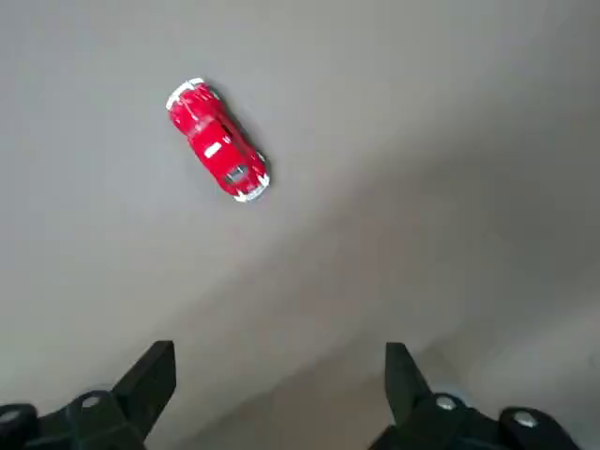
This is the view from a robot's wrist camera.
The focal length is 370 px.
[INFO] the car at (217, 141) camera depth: 311 mm
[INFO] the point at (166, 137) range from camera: 346 mm
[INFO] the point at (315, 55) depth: 316 mm
